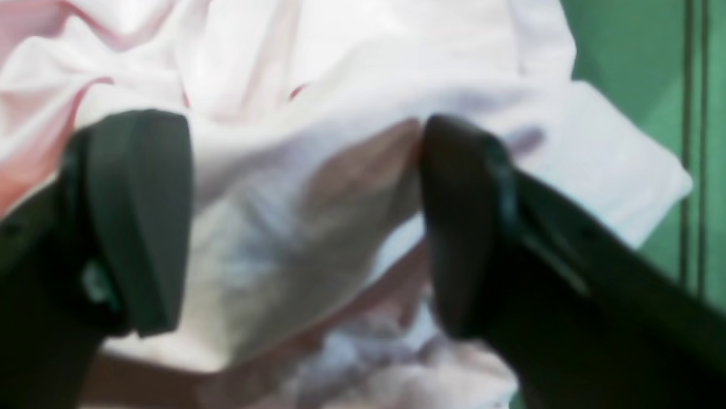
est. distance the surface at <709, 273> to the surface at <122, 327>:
210 mm
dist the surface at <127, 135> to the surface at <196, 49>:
181 mm
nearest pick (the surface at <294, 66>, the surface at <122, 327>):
the surface at <122, 327>
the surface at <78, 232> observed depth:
77 mm
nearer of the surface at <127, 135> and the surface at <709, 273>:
the surface at <127, 135>
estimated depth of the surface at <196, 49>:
245 mm
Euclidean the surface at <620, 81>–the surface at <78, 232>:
232 mm
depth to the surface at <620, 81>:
241 mm
